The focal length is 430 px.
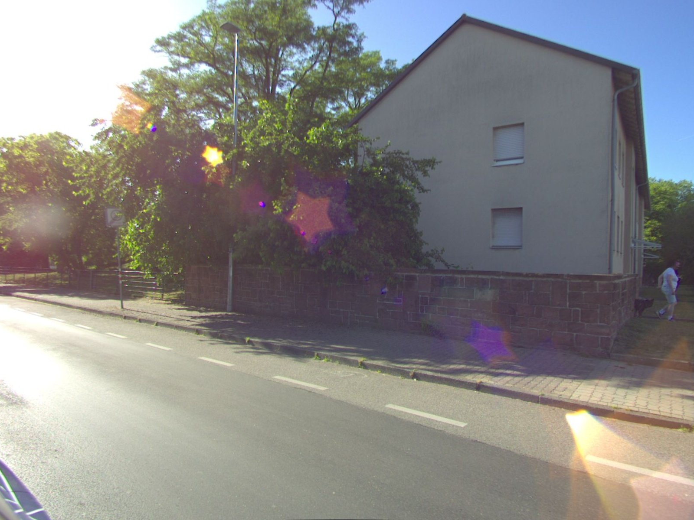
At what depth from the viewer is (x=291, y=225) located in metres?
10.3

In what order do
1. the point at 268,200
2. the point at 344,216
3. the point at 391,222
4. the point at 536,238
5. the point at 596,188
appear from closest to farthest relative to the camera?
1. the point at 344,216
2. the point at 391,222
3. the point at 268,200
4. the point at 596,188
5. the point at 536,238

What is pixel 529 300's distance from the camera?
7.77 m

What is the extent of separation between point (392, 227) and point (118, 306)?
10.6m

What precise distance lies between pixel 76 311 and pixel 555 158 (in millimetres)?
17092

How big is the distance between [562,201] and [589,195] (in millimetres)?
746

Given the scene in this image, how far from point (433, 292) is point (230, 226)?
5.88 meters

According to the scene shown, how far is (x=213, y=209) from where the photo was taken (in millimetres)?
12854

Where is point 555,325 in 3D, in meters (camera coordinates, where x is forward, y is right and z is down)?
(7.52, 3.60, 1.10)

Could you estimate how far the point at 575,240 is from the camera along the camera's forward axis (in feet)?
44.3

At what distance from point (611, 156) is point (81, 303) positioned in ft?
64.4

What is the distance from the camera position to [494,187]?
15.0m

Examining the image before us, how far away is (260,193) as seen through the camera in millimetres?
13328

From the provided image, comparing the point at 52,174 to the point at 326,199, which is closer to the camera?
the point at 326,199

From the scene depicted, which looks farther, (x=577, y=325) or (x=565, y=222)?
(x=565, y=222)

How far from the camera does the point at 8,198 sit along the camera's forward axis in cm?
3083

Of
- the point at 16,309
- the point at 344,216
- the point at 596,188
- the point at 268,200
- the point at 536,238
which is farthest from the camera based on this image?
the point at 16,309

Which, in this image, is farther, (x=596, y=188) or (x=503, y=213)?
(x=503, y=213)

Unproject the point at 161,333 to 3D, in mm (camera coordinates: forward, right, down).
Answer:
(10599, -4566, 1742)

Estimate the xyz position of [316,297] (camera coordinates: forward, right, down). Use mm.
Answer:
(11196, -789, 960)

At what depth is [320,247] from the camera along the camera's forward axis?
10.5 metres

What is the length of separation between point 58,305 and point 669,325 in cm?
1962

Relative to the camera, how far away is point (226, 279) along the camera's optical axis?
13840mm
